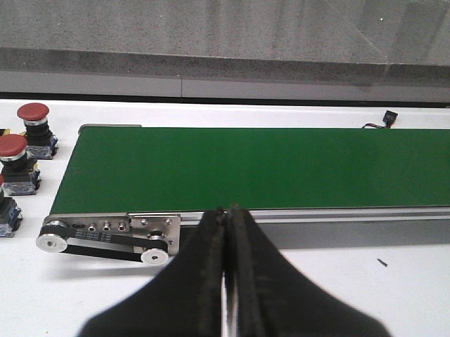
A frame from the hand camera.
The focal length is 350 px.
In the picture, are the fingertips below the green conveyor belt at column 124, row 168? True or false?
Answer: True
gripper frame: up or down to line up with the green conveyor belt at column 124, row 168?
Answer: down
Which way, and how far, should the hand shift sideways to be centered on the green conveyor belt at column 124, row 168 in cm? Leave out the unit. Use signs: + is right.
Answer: -11.4
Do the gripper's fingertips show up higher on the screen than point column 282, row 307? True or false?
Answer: True
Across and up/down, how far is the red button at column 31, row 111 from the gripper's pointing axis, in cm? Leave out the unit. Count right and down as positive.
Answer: [-25.1, 3.8]
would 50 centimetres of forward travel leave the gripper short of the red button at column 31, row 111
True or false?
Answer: False
